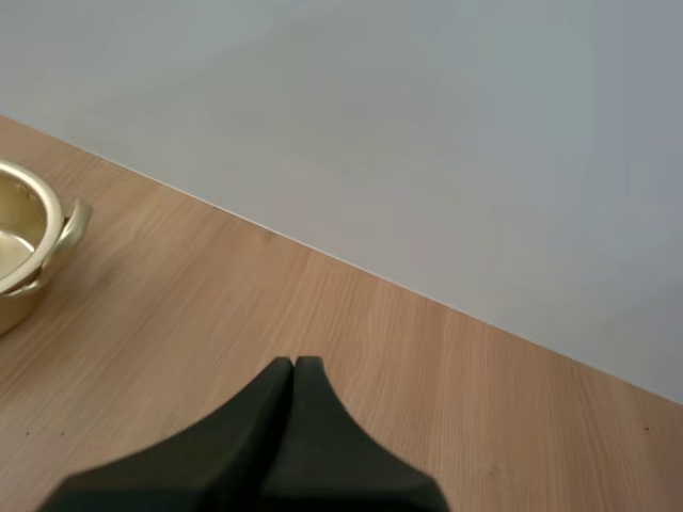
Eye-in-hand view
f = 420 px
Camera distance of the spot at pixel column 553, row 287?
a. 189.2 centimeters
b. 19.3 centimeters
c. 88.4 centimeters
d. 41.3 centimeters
d
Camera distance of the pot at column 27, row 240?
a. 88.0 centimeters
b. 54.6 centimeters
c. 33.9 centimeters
c
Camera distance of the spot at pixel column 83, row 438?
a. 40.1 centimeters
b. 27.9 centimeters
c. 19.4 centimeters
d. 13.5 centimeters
b
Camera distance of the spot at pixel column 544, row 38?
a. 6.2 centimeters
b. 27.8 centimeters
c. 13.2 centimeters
b
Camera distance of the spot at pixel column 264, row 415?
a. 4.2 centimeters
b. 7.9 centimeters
b
